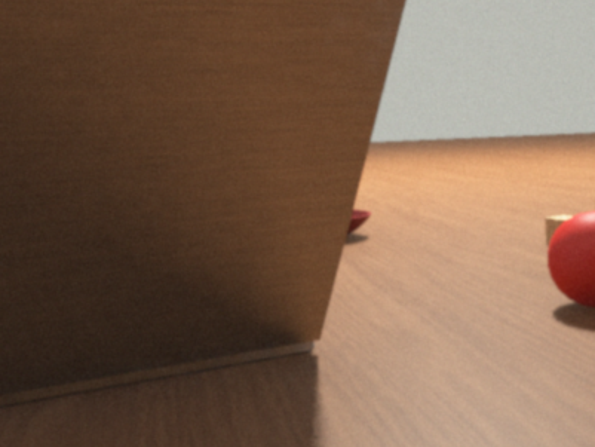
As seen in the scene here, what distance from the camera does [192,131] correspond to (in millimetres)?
377

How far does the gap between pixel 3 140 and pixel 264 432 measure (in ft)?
0.524

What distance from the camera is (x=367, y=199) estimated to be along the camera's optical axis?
4.675 ft

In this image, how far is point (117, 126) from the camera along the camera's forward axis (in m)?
0.361

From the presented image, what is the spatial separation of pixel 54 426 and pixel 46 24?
0.586 ft

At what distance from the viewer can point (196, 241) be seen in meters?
0.414

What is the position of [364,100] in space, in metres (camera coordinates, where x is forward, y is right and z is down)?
(0.403, 0.031, -0.058)

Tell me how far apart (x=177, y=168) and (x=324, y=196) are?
0.080 m

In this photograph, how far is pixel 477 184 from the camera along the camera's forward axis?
1.634 m

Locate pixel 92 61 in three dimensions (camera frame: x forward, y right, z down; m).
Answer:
(0.340, -0.079, -0.063)

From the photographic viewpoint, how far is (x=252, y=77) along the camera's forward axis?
37.2 centimetres

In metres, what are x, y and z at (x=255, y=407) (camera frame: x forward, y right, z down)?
(0.403, -0.019, 0.085)

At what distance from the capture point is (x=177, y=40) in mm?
348

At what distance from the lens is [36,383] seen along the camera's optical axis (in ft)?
1.402

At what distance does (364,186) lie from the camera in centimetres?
172.0
